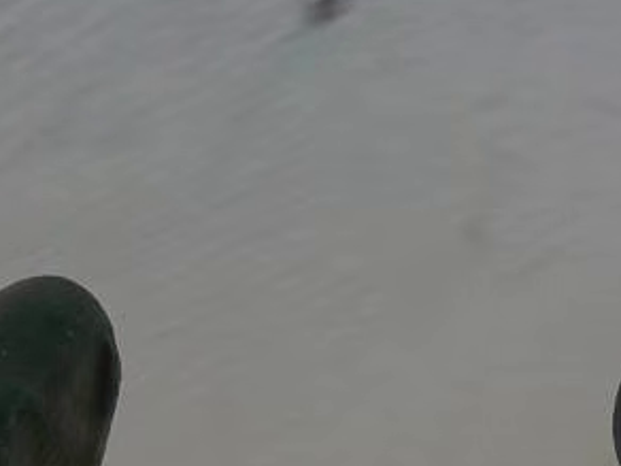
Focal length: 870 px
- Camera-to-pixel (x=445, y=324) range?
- About 23.7 centimetres.
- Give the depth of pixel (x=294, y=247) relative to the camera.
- 19.9 centimetres from the camera.
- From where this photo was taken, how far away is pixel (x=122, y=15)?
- I'd say 15.3 centimetres.
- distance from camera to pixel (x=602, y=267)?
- 25.3 centimetres, roughly.
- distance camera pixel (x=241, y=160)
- Maybe 18.0 centimetres.
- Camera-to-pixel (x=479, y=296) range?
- Its depth is about 23.7 centimetres.
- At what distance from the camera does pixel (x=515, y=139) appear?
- 21.1 centimetres, roughly.
